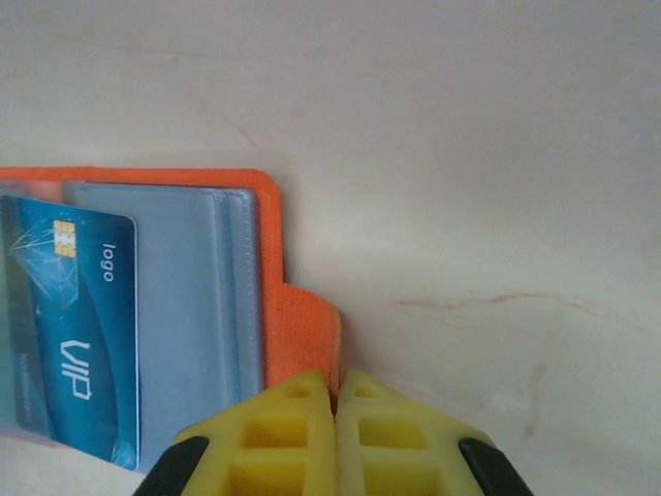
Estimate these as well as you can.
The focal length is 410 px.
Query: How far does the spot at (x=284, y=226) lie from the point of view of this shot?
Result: approx. 112 millimeters
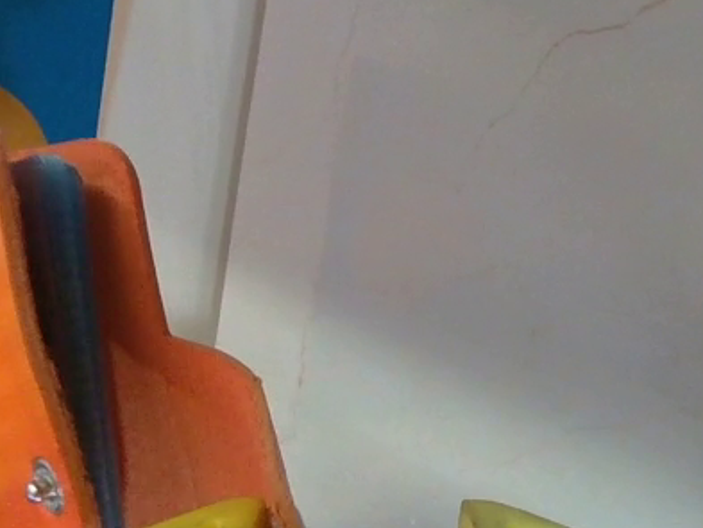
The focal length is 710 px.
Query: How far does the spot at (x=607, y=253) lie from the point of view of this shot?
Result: approx. 274 millimeters
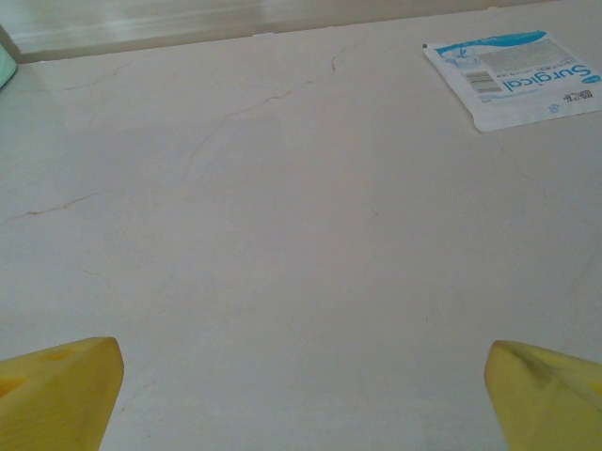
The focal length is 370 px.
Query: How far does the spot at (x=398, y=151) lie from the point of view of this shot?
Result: approx. 233 millimeters
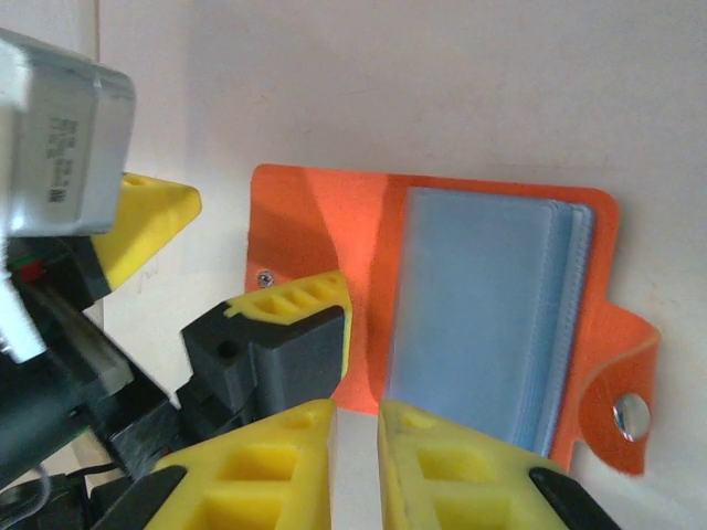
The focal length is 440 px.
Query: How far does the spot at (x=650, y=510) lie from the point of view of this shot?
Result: approx. 119 millimeters
